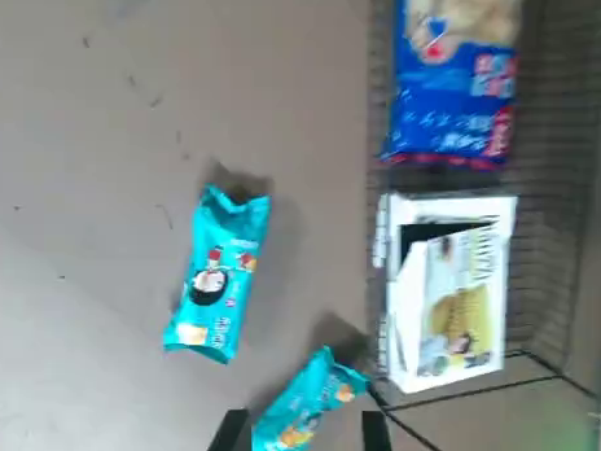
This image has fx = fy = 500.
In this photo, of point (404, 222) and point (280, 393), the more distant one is point (280, 393).
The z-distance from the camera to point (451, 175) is 41.2 centimeters.
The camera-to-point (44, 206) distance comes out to 36.4 centimeters.
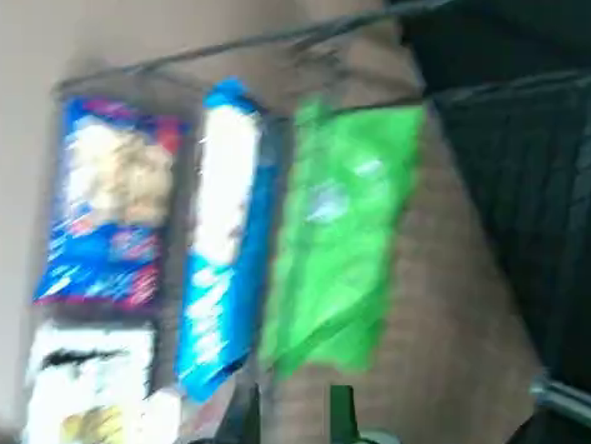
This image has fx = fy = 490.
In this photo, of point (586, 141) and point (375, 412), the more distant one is point (375, 412).
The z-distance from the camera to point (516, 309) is 84.0 centimeters.
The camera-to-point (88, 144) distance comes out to 46.9 centimeters.
